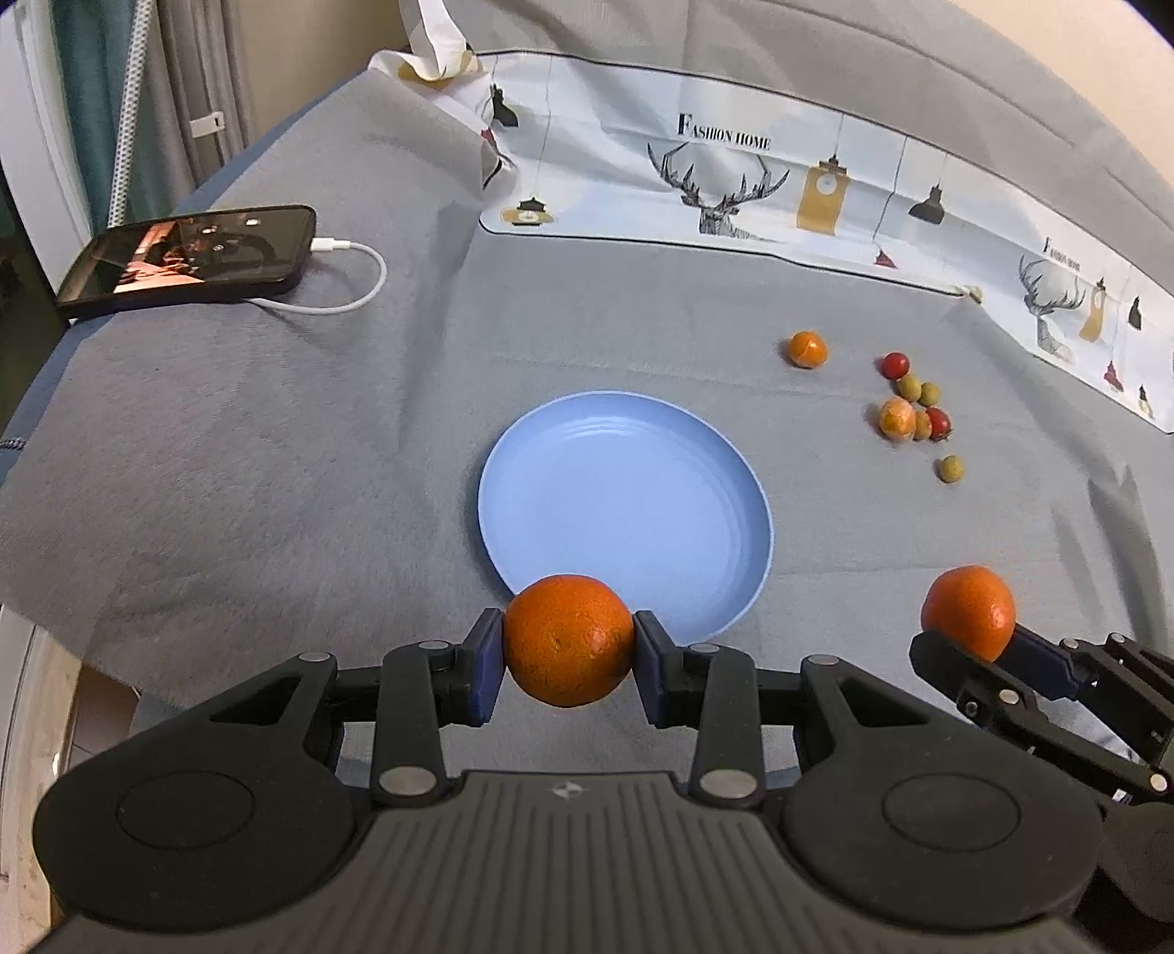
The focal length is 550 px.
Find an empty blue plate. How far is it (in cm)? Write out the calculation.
Location: (623, 471)
Endpoints: (485, 464), (773, 553)
Size in pixels = √((773 − 485)² + (553 − 464)²) = 301 px
Physical size ≈ 20.0 cm
Distance from the camera = focal length × physical size / size in pixels = 550 × 20.0 / 301 = 36.5 cm
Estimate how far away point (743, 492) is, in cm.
37.9
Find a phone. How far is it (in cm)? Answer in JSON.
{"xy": [191, 258], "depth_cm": 22.6}
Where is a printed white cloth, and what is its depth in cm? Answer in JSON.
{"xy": [734, 176], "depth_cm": 59.9}
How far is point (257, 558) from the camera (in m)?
0.211
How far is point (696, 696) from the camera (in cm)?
9.6
